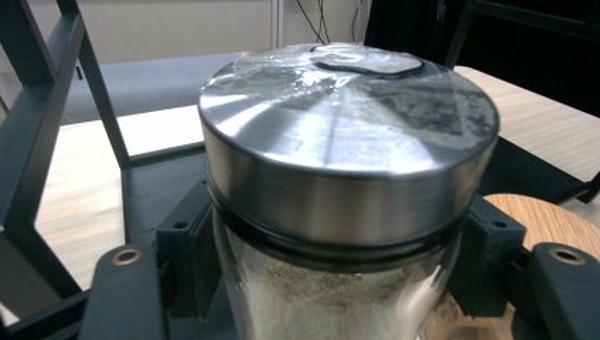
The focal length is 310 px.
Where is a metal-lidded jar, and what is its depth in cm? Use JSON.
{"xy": [351, 131], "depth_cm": 5.2}
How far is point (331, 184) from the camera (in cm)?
4.6
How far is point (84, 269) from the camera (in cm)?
20.3
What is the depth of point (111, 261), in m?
0.064
